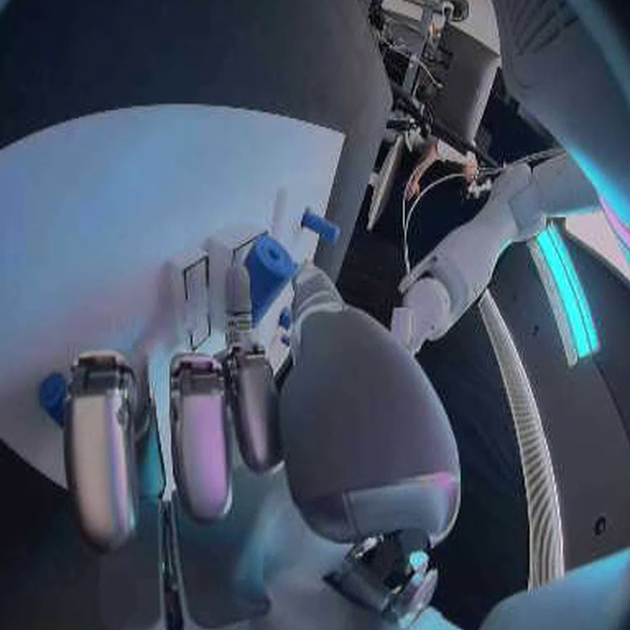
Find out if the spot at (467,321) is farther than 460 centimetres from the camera No.
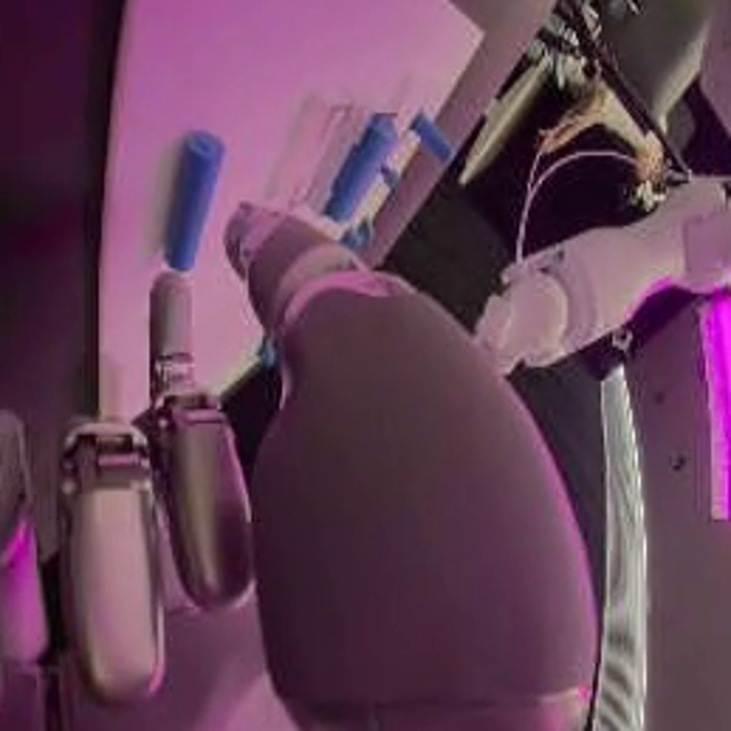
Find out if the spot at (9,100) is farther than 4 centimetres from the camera Yes.
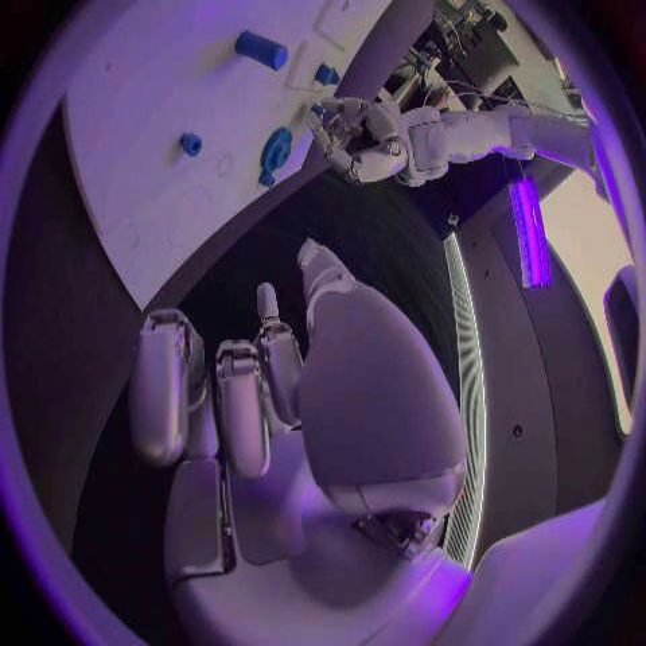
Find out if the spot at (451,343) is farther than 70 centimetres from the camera Yes.
